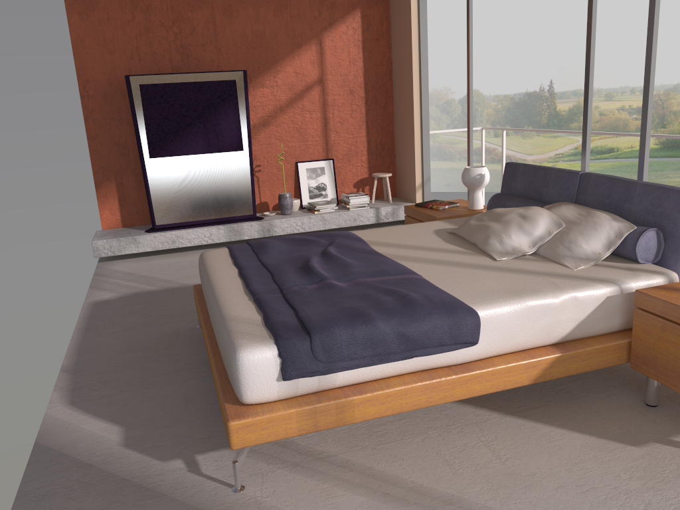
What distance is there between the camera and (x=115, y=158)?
249 inches

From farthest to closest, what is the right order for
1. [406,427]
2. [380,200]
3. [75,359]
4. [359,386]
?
[380,200], [75,359], [406,427], [359,386]

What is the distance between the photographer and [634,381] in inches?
119

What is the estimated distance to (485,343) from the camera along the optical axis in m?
2.62

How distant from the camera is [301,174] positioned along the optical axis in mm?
6937

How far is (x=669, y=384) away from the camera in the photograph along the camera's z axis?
8.44ft

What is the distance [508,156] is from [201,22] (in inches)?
717

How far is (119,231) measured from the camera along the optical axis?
6.31m

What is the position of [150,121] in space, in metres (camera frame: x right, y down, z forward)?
(-1.92, -1.35, 5.96)

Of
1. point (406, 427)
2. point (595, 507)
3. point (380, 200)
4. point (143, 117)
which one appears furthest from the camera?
point (380, 200)

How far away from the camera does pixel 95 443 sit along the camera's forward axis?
2.75 metres

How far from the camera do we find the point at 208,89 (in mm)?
6074

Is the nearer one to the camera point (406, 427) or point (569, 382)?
point (406, 427)

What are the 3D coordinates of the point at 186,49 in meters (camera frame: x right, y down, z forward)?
(-1.64, -2.20, 6.30)

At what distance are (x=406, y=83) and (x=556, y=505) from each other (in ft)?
17.6

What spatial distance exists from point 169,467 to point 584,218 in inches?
97.7

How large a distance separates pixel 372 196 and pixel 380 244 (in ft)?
10.9

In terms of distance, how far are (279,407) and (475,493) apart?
823 millimetres

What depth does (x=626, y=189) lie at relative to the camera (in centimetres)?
332

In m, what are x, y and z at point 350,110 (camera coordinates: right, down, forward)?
(0.12, -1.71, 6.98)

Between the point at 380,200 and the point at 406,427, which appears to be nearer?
the point at 406,427

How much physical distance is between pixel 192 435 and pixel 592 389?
1982 millimetres

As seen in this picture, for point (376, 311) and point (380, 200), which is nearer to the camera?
point (376, 311)
